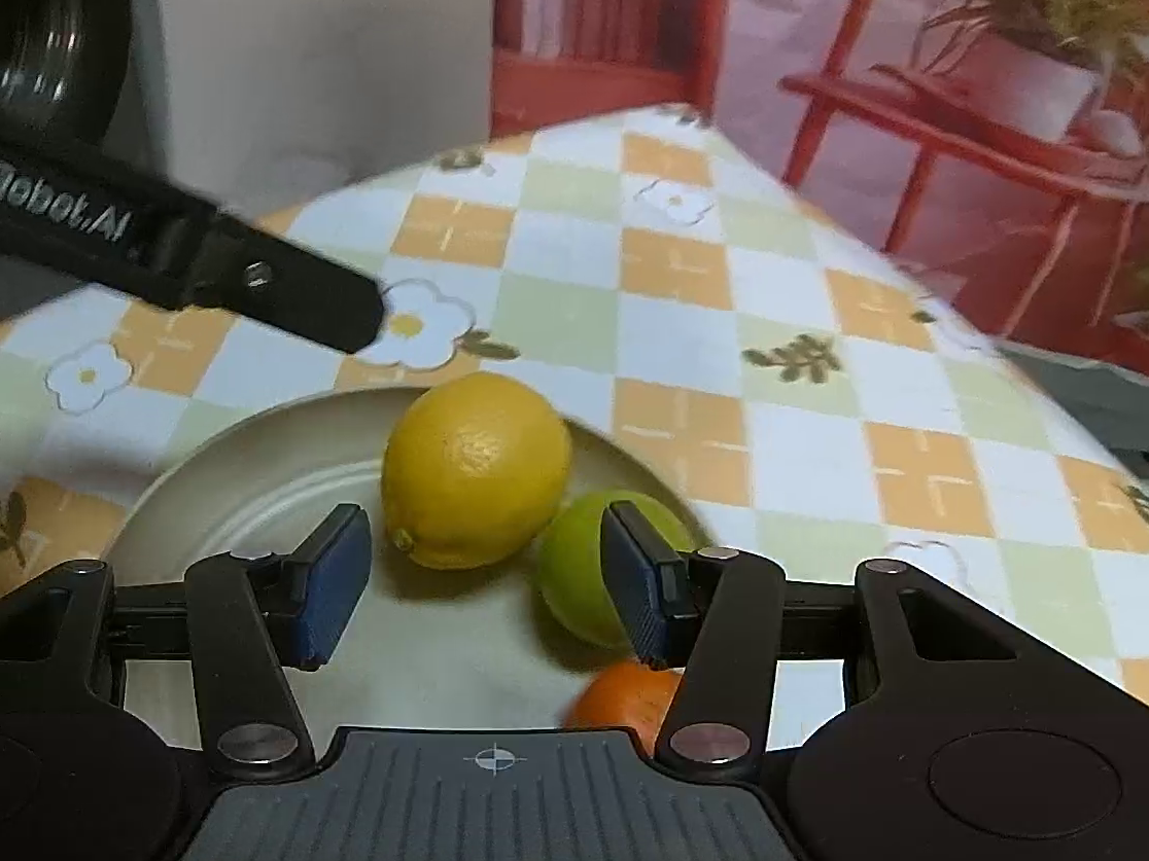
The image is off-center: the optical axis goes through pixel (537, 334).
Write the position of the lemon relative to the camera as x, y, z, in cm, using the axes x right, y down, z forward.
-0.3, 3.6, 21.2

